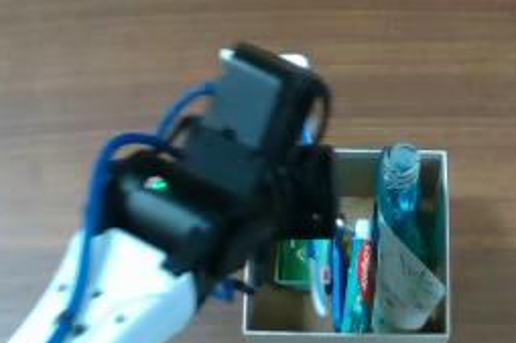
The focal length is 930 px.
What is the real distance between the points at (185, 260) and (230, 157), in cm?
8.8
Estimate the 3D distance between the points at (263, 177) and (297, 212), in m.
0.073
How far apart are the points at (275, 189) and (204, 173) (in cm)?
7.3
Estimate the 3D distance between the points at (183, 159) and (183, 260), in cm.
9.3
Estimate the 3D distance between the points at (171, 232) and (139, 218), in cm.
1.9
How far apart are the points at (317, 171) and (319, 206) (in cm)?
2.4
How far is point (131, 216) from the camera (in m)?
0.484
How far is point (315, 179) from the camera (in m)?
0.653
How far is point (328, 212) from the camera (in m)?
0.655
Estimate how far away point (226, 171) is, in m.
0.537
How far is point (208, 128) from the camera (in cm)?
53.5
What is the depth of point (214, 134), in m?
0.535
